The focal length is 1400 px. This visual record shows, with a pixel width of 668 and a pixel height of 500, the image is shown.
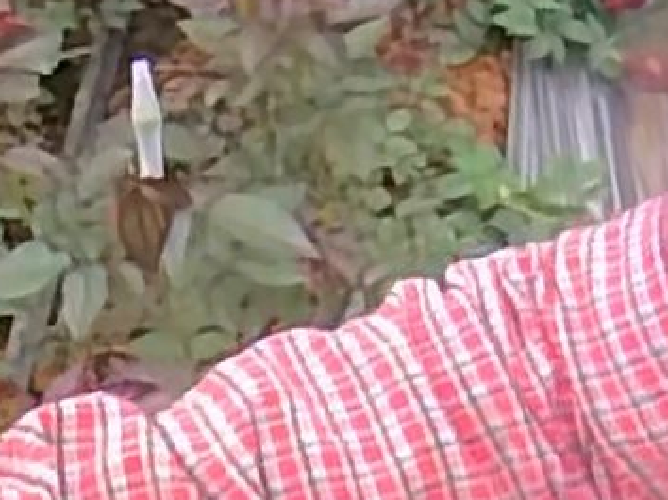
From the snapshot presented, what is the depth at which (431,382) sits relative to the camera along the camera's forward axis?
39.9cm

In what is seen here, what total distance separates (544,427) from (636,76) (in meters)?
1.282

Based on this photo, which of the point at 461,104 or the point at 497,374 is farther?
the point at 461,104

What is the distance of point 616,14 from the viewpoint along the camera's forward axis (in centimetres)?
161.2

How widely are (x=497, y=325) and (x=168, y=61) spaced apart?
3.968 ft

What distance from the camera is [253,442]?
381mm

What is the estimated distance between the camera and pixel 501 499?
394mm

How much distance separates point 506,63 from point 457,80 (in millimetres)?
68

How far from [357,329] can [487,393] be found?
0.042 metres

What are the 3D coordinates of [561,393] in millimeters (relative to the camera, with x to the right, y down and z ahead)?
(64, 40, 398)

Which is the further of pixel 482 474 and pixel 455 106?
pixel 455 106

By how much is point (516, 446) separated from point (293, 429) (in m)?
0.063

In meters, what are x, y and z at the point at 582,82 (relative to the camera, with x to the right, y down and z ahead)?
(0.281, -0.190, 1.574)

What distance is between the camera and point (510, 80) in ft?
5.015

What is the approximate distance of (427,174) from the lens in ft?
4.275

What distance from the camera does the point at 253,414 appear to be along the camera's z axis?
1.267 ft

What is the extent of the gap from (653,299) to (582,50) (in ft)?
4.036

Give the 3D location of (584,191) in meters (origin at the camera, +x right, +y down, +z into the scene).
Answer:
(0.238, -0.056, 1.329)

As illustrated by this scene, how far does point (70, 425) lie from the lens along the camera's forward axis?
38.6 cm

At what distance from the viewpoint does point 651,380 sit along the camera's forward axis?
0.382m

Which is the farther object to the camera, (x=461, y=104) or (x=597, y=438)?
(x=461, y=104)
